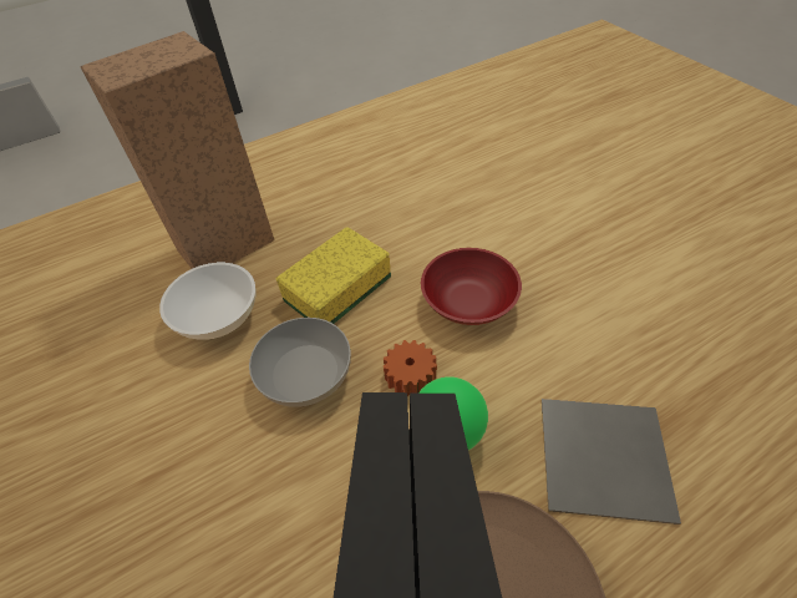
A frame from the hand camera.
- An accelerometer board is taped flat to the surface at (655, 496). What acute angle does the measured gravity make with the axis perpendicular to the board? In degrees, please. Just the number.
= 0
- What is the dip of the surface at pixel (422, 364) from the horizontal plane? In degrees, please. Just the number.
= 0
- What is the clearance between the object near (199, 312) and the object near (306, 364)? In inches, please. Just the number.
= 1.2
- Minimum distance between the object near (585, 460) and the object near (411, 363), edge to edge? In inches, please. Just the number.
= 3.4
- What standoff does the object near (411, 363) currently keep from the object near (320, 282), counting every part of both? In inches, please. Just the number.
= 2.7
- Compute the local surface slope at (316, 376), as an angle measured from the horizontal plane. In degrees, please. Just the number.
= 0
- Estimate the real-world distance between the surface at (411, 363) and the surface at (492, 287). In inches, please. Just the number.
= 4.7
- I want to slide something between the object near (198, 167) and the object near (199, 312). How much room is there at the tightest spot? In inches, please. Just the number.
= 0.5
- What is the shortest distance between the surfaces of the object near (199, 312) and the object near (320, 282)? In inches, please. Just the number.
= 0.8
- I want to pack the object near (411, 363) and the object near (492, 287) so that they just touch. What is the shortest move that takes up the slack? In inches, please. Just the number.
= 1.2
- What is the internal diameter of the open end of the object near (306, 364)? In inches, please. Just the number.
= 3.2
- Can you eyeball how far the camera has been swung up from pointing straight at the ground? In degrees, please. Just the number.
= 40
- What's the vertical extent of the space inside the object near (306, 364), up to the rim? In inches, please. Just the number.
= 0.9
